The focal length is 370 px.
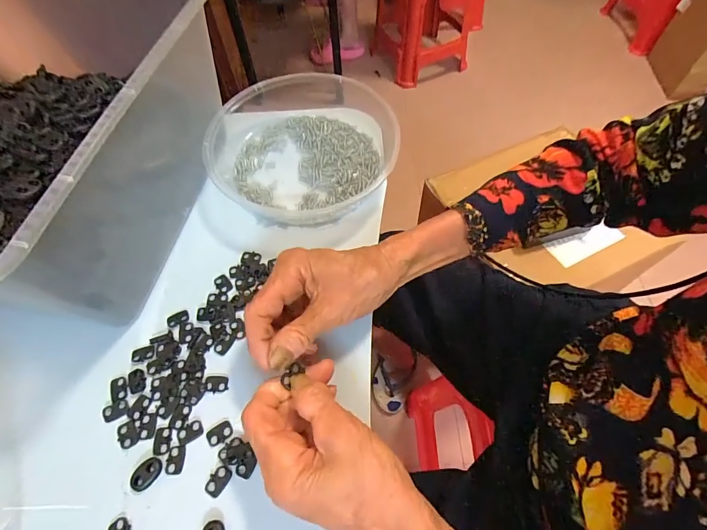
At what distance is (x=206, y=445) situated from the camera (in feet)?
0.873

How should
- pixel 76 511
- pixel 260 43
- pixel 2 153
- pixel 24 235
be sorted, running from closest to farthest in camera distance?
pixel 24 235 < pixel 76 511 < pixel 2 153 < pixel 260 43

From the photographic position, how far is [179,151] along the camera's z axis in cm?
37.6

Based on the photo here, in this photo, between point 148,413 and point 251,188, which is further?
point 251,188

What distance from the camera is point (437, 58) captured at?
1.610m

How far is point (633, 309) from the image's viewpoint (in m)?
0.391

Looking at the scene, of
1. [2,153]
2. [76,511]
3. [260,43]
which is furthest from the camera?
[260,43]

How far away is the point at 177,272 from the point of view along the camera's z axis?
33.9cm

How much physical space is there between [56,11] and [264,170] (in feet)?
0.794

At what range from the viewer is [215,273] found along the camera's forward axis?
0.337 meters

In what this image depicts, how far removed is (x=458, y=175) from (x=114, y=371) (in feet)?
2.046

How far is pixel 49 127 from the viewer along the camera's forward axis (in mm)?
298

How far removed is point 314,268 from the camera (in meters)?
0.256

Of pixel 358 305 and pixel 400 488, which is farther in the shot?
pixel 358 305

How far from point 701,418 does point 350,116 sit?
39.1 cm

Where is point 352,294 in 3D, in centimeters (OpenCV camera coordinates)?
(-0.1, 2.0, 25.6)

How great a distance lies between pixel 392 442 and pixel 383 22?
1.760 meters

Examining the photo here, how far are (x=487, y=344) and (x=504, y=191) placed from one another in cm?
24.4

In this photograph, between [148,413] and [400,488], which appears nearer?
[400,488]

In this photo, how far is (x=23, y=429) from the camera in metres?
0.271

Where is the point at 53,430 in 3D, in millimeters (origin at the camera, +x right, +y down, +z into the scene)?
(-221, 122, 272)

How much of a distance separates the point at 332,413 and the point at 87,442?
19.5 centimetres

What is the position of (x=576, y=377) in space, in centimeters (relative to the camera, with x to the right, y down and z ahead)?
(20.5, 10.4, 33.9)
